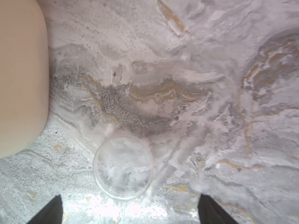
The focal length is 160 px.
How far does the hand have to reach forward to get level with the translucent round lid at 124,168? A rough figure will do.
Around 8 centimetres forward.
